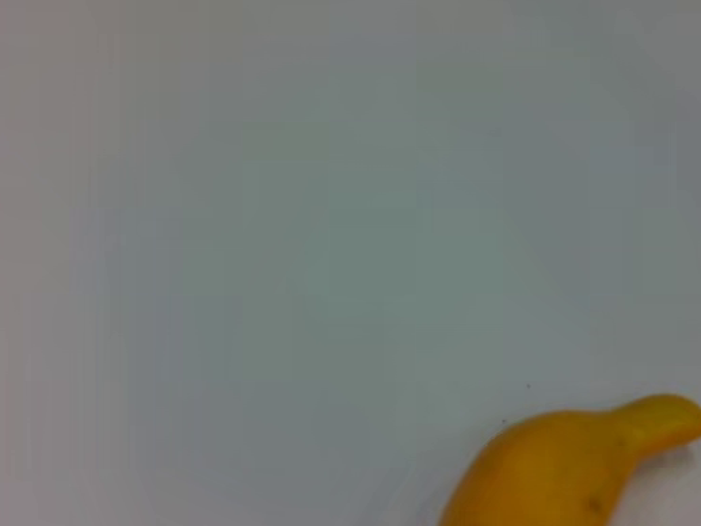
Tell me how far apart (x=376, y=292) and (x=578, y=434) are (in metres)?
0.085

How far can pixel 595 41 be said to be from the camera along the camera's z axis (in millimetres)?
339

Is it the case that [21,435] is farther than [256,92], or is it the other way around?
[256,92]

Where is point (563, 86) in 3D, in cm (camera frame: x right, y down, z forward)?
(8.2, -6.8, 32.4)

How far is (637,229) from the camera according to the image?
28.4cm

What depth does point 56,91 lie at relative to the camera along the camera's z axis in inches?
13.10

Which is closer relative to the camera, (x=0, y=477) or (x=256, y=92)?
(x=0, y=477)

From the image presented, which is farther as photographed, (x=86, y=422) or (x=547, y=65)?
(x=547, y=65)

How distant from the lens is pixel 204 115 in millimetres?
322

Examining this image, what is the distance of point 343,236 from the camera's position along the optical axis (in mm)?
287

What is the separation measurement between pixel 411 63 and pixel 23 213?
160 millimetres

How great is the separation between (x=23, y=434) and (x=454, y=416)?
0.430 feet

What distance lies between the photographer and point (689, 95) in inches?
12.61

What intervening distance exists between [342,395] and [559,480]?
7.4cm

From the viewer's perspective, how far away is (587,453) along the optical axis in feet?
0.683

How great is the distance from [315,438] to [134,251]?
0.096m

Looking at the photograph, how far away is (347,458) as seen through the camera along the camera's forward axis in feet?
0.788

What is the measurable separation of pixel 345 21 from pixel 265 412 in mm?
180

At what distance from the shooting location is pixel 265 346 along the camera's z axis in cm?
26.3

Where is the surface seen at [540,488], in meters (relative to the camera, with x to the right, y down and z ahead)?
(0.045, 0.054, 0.200)

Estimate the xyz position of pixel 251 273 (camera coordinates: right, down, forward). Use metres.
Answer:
(-0.034, 0.003, 0.279)
